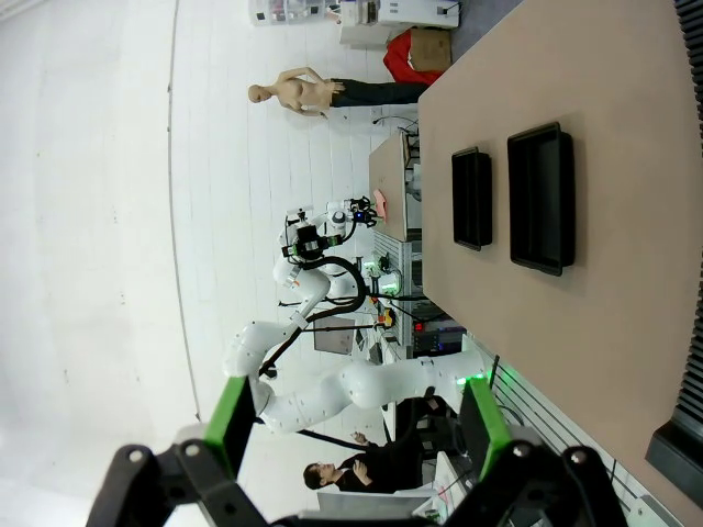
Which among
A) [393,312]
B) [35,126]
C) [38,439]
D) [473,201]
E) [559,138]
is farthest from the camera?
[38,439]

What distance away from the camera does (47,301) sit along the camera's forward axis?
303.4 cm

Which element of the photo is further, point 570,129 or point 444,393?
point 444,393

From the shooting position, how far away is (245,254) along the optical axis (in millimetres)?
3466

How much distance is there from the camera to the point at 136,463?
0.09 m

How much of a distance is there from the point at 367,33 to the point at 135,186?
2417mm

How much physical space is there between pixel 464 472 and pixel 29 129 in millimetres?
4429

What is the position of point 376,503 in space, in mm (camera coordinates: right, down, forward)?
(66, 748, 1135)

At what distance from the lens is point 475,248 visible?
719mm

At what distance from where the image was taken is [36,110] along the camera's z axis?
8.996 feet

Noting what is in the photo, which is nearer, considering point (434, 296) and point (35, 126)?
point (434, 296)

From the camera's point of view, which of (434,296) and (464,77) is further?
(434,296)

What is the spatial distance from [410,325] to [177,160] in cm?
250.0

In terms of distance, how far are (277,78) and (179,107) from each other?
36.65 inches

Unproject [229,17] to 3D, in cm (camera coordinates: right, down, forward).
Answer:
(-120.5, -242.7, 308.2)

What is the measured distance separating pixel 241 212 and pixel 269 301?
85.2 centimetres

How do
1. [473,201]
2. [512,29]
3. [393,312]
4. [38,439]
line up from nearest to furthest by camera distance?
[512,29] < [473,201] < [393,312] < [38,439]

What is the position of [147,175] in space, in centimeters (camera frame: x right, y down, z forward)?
(-185.9, -87.1, 313.5)

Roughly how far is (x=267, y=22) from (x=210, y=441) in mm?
3817

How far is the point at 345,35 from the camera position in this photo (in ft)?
9.62

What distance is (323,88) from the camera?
3041 millimetres

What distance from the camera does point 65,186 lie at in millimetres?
2941

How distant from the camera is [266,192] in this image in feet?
11.27
